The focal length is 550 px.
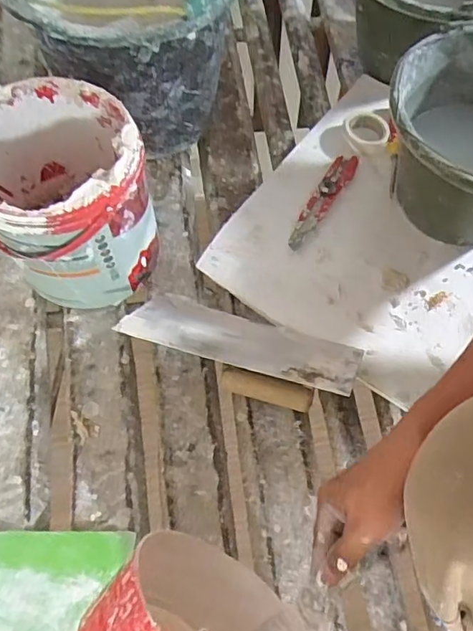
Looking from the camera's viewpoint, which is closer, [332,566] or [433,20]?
[332,566]

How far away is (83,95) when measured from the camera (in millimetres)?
584

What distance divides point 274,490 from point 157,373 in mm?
189

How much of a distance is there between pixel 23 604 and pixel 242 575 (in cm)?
20.9

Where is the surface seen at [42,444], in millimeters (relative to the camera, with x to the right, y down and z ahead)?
(-206, 140, 610)

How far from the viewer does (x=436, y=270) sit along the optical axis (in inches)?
26.76

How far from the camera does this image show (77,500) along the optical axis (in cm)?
58.8

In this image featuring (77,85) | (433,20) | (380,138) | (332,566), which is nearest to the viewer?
(332,566)

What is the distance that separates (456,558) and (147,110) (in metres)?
0.596

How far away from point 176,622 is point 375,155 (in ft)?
1.983

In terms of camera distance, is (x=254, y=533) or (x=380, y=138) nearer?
(x=254, y=533)

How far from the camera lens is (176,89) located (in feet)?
2.165

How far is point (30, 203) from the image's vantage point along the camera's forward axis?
700mm

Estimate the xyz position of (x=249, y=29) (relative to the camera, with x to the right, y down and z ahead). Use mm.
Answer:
(22, -452, 874)

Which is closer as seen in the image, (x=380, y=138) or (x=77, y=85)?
(x=77, y=85)

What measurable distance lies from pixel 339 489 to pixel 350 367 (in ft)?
0.558

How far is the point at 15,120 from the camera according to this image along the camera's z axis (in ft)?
2.001

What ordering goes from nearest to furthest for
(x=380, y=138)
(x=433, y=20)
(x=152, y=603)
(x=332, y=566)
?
(x=332, y=566) < (x=152, y=603) < (x=433, y=20) < (x=380, y=138)

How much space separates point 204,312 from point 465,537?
46.1 cm

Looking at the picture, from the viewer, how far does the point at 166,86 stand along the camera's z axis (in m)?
0.646

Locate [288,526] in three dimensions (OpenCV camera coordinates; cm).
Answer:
(5.6, 22.6, 57.7)

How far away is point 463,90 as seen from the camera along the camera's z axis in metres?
0.655

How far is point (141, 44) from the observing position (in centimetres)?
57.2
